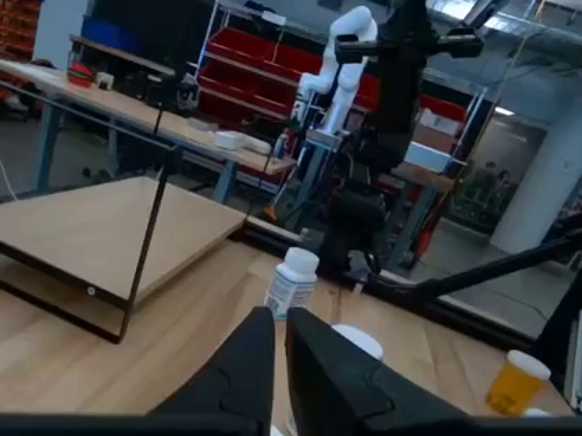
(1) if the gripper shifts left, is it moving away from the white-capped medicine bottle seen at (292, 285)?
Solution: Yep.
(2) camera frame: the location of the white-capped medicine bottle seen at (292, 285) relative to the white cap seen at (302, 258), as left/right, up/down, forward/back distances? Measure in cm.
Solution: 1.2 cm to the left, then 3.2 cm down, then 0.4 cm back.
